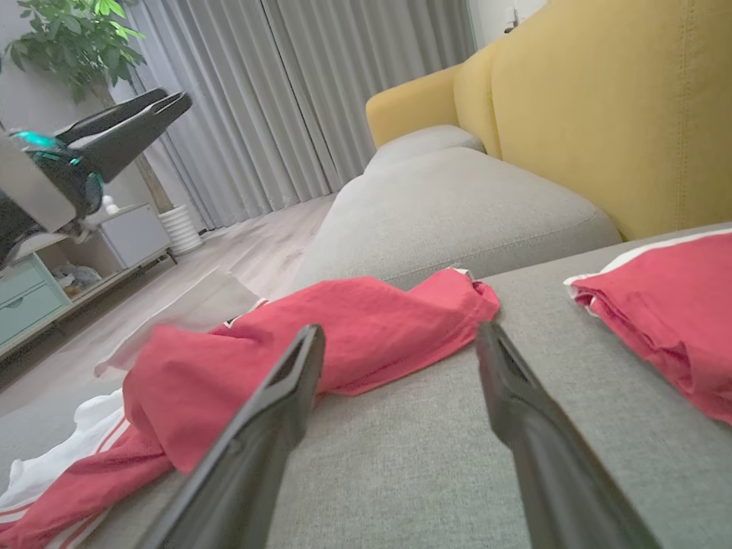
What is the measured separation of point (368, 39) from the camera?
324.2 cm

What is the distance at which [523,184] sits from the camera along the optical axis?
722 mm

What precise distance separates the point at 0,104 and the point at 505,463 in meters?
3.32

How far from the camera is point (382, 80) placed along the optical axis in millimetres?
3351

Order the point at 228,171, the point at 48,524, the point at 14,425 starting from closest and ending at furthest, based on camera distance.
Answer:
the point at 48,524
the point at 14,425
the point at 228,171

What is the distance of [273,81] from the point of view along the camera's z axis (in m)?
3.45

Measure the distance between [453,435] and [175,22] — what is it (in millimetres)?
4164

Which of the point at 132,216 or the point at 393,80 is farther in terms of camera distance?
the point at 393,80

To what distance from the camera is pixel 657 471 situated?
0.501 ft

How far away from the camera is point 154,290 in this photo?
8.027 ft

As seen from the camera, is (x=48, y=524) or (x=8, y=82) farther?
(x=8, y=82)

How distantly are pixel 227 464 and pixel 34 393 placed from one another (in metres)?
2.08

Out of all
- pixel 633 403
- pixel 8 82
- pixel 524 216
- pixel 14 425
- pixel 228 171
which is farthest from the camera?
pixel 228 171

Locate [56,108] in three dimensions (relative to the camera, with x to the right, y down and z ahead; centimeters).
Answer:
(-213.5, -114.5, 277.2)

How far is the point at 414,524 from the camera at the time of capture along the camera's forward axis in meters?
0.17

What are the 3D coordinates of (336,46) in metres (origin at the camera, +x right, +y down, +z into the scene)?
(-0.238, -1.899, 3.293)

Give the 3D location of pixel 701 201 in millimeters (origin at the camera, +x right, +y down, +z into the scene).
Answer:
(426, -95, 446)

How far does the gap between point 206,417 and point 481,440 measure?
0.17 metres

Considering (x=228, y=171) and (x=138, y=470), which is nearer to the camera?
(x=138, y=470)

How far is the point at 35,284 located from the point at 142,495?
2331 millimetres

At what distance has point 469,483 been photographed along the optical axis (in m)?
0.18

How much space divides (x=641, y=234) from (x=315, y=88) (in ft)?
11.16

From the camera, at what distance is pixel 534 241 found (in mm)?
557
